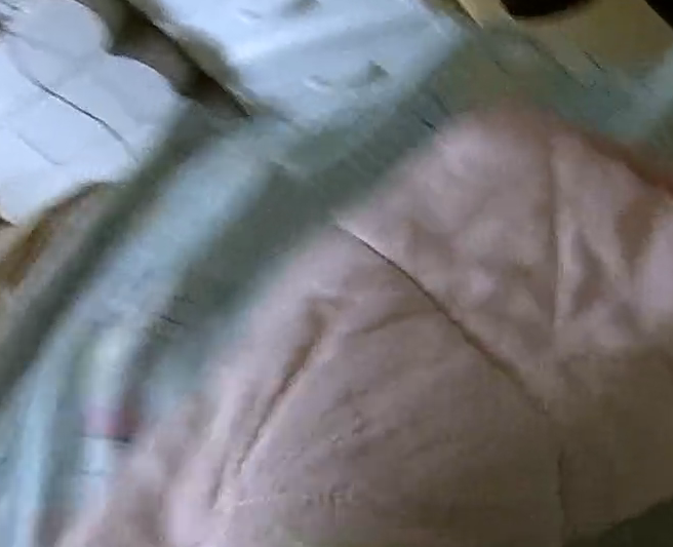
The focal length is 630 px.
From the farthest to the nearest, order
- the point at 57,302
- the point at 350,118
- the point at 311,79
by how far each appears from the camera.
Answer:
the point at 311,79 → the point at 57,302 → the point at 350,118

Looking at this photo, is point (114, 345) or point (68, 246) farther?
point (68, 246)

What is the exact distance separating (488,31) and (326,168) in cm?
9.1

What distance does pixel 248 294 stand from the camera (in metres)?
0.250

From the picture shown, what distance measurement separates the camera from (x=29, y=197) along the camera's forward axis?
5.798 feet

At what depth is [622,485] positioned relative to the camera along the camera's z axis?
0.383 feet

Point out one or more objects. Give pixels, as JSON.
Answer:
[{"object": "jacket", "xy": [407, 409]}]

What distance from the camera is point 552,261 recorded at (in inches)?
5.67

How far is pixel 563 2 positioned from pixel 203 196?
0.529m

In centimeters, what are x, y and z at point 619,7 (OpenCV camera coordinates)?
(31.6, -31.1, 61.1)

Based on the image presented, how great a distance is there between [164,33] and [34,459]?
42.06 inches

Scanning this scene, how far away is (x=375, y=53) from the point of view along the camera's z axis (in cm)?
104.2

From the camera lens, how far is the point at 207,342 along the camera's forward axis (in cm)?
24.6

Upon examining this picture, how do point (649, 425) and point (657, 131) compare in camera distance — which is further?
point (657, 131)

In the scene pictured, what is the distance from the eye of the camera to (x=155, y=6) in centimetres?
109.2

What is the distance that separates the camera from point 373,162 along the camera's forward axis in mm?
246

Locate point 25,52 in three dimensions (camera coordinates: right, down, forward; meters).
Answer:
(-0.625, -0.505, 1.173)
